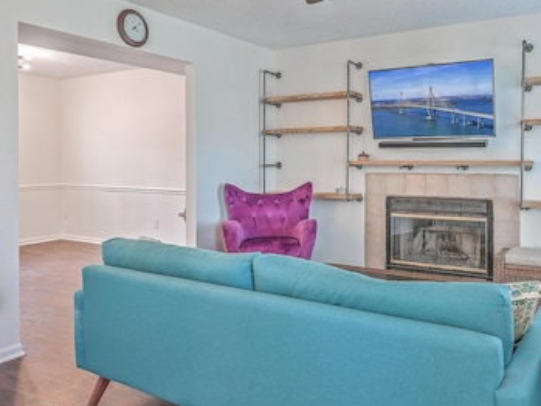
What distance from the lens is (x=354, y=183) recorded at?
4.94 meters

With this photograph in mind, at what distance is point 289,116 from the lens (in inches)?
210

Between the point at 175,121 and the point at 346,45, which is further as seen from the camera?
the point at 175,121

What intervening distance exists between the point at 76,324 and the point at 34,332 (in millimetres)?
1303

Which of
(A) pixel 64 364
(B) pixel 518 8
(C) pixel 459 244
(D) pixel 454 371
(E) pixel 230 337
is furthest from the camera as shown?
(C) pixel 459 244

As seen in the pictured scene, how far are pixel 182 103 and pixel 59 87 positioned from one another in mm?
2397

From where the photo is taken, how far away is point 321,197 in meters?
4.92

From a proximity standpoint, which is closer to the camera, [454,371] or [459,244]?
[454,371]

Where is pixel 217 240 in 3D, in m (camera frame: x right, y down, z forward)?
(-0.49, 0.35, 4.80)

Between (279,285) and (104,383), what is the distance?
116cm

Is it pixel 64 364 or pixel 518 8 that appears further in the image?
pixel 518 8

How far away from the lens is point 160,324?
2.16m

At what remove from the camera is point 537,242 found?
13.0 ft

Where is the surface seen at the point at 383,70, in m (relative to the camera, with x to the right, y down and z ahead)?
(1.07, -1.25, 4.37)

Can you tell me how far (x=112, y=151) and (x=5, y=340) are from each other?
4.13 meters

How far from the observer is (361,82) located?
4.80 m

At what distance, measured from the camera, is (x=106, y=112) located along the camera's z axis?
23.0ft

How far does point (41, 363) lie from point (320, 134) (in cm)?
321

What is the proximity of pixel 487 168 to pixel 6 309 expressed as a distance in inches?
150

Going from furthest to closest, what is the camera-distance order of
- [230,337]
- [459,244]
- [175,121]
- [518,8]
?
[175,121], [459,244], [518,8], [230,337]

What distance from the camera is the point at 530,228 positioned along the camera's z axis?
13.0ft

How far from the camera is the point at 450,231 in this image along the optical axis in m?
4.43

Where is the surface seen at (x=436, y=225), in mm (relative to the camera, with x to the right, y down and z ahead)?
(1594, 212, 4500)
